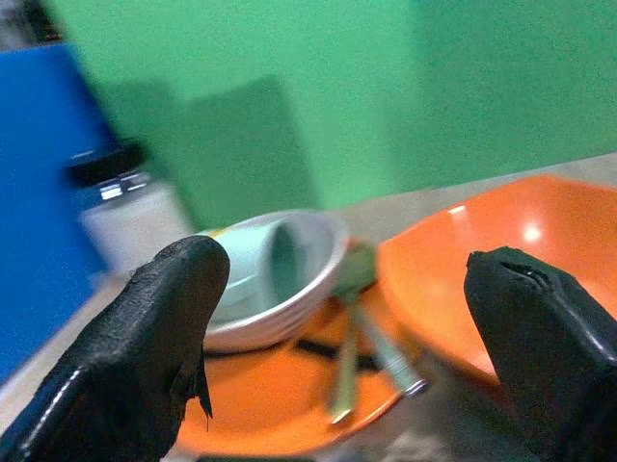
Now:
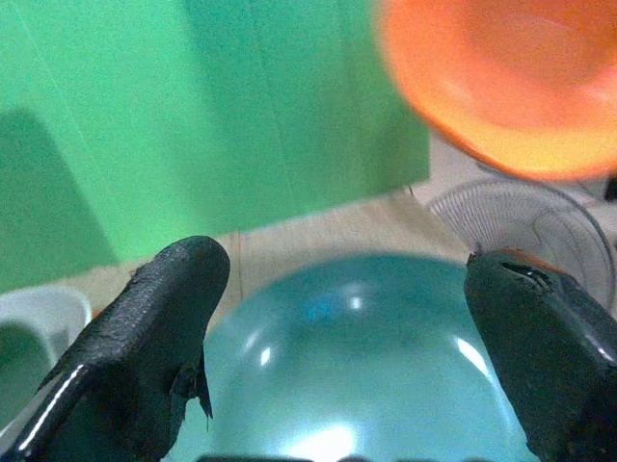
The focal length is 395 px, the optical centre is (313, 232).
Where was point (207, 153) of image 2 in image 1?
[413, 113]
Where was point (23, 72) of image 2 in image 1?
[277, 45]
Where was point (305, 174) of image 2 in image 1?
[505, 135]
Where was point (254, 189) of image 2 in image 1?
[452, 148]
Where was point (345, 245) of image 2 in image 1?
hidden
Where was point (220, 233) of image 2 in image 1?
[412, 189]
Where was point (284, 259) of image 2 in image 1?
hidden
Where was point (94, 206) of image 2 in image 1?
[311, 160]
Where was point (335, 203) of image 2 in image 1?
[533, 166]
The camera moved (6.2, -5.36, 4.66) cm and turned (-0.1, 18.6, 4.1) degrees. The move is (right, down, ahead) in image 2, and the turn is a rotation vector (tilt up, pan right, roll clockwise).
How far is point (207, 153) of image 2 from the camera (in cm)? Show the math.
Same point in image 1: (413, 113)
Lens distortion: small
Without the rotation = (413, 113) rotated by (0.1, -18.6, -4.1) degrees = (274, 113)
Shift in x = 274 − 207 = 67 px
Pixels from centre = 274 − 313 = -39 px
Depth = (focal length × move right − pixels from centre × move ahead) / shift = (395 × 6.2 − (-39) × 4.66) / 67 = (2449 − (-181.74)) / 67 = 2630.74 / 67 = 39.3 cm
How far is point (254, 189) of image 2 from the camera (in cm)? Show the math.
Same point in image 1: (452, 148)
Lens distortion: small
Without the rotation = (452, 148) rotated by (0.1, -18.6, -4.1) degrees = (313, 147)
Shift in x = 313 − 254 = 59 px
Pixels from centre = 313 − 313 = 0 px
Depth = (focal length × move right − pixels from centre × move ahead) / shift = (395 × 6.2 − 0 × 4.66) / 59 = (2449 − 0) / 59 = 2449 / 59 = 41.5 cm
